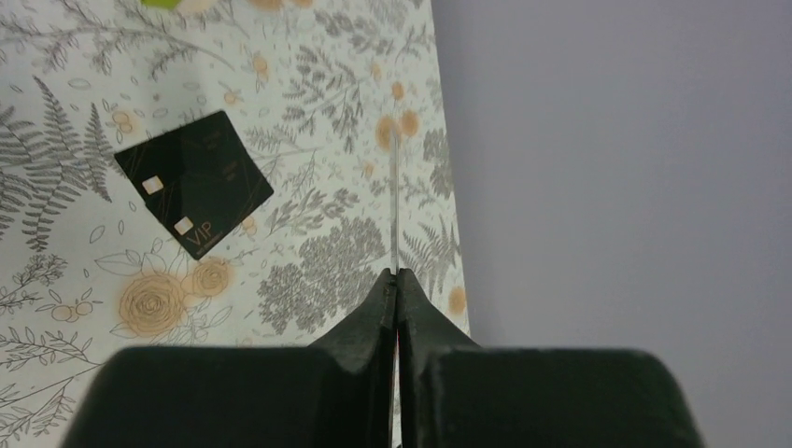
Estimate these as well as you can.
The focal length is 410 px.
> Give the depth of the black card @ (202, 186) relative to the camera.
roughly 29.6 cm
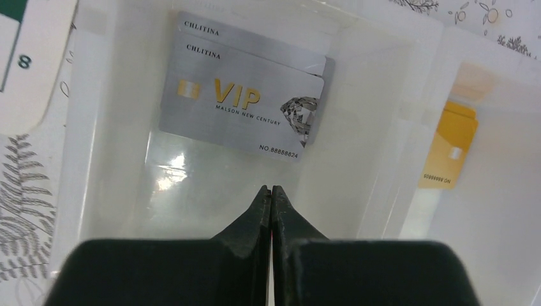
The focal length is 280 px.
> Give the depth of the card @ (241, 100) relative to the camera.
roughly 15.9 cm
